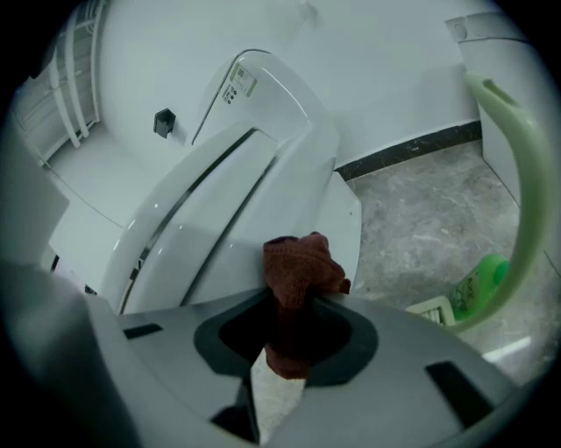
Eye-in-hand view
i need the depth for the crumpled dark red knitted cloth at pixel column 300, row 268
8.8 centimeters
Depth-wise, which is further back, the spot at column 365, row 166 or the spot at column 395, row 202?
The spot at column 365, row 166
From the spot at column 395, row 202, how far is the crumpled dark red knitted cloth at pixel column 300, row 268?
53.0 centimeters
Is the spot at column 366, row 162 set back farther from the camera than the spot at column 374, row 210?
Yes
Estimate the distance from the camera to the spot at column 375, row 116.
39.4 centimeters
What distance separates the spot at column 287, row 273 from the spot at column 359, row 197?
59.4 centimeters
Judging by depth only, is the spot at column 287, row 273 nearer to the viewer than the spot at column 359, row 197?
Yes
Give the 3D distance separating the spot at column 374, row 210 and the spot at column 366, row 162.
27.4 centimeters
